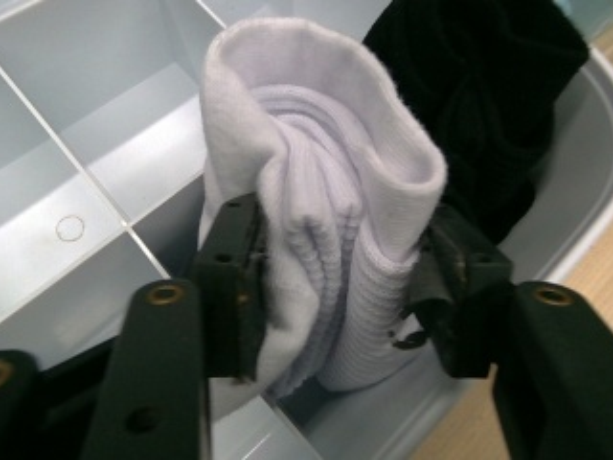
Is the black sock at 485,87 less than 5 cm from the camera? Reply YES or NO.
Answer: NO.
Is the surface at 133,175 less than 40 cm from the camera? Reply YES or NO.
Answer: YES.
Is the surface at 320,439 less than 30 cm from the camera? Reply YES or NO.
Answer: YES.
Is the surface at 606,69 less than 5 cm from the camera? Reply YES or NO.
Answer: NO.
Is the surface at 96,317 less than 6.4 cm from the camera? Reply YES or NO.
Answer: NO.
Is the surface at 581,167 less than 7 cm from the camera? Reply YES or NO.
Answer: NO.
